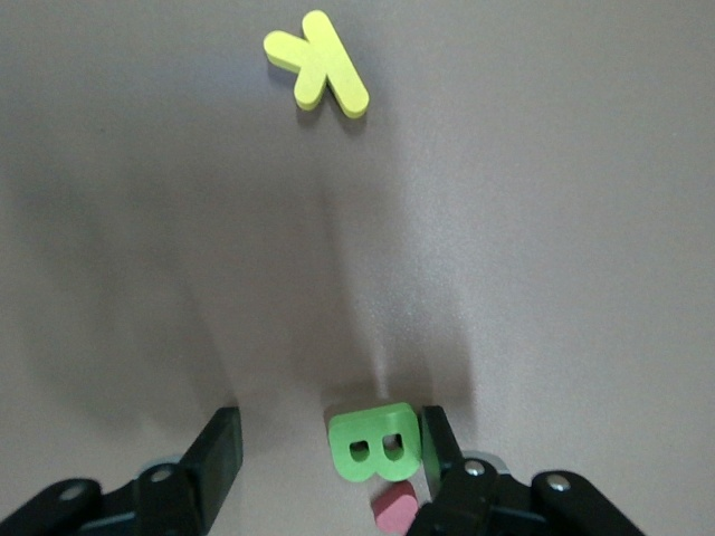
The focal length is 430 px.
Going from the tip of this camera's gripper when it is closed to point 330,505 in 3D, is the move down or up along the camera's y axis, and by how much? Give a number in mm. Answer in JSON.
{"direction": "down", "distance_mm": 25}

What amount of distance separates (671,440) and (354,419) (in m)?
0.12

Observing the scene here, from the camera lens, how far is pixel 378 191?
14.6cm

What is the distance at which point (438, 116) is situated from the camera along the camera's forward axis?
0.14 metres

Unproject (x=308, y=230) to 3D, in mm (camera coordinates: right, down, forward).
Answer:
(-17, -13, 146)

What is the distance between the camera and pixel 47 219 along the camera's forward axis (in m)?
0.14

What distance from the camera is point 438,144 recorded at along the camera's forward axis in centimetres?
14.6

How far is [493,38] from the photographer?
14.4cm

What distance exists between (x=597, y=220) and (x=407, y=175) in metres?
0.07

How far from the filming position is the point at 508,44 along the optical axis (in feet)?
0.48

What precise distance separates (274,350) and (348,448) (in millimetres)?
42

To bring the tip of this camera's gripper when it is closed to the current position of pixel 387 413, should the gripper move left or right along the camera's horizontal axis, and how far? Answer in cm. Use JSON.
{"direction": "right", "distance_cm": 2.0}

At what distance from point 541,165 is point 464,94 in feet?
0.12

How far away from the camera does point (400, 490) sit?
0.495 ft

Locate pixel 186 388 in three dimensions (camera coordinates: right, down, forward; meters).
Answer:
(-0.059, 0.040, 0.147)

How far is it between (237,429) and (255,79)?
118 millimetres

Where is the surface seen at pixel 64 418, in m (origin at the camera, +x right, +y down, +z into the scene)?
(-0.100, 0.050, 0.145)

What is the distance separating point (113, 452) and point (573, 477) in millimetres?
144

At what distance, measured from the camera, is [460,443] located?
0.16 meters

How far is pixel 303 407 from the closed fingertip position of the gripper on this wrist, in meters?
0.02

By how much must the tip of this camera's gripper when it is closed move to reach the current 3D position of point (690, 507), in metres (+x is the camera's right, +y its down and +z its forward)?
(0.138, 0.032, 0.001)

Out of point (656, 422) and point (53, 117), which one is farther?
point (656, 422)

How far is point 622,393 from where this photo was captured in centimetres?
15.9
